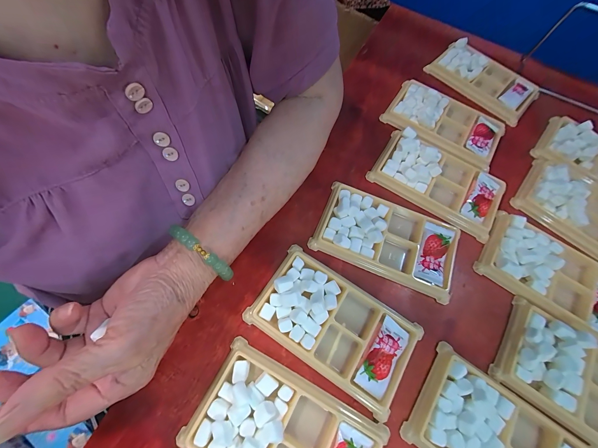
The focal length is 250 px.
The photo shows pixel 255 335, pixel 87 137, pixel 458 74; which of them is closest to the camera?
pixel 87 137

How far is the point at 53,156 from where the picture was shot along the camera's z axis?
17.0 centimetres

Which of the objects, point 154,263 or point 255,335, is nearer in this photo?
point 154,263

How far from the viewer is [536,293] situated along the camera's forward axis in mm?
237

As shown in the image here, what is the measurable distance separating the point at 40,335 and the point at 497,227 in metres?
0.392

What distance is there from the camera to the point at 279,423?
183mm

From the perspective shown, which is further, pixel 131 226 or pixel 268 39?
pixel 131 226

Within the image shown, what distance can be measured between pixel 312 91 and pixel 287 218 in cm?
11.9

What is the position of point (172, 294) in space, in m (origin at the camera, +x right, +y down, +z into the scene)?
(-0.085, 0.047, 0.170)

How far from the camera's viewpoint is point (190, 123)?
202 millimetres

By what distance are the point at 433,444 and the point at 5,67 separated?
34.3cm

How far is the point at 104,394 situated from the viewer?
0.165 meters

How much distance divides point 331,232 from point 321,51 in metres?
0.157

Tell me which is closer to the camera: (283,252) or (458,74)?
(283,252)

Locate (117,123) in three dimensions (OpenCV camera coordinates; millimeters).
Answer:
(-131, -72, 183)

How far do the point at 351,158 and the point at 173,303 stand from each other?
0.233 m

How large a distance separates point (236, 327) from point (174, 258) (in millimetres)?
79

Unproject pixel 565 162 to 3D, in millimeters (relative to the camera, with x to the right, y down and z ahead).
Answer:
(313, -72, 300)

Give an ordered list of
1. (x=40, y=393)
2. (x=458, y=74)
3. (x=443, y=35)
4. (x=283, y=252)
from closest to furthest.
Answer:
(x=40, y=393), (x=283, y=252), (x=458, y=74), (x=443, y=35)

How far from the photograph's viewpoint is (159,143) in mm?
214

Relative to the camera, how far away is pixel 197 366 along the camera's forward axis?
20.6 cm

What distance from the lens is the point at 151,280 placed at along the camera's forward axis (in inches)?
6.85

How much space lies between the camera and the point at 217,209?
0.209 metres
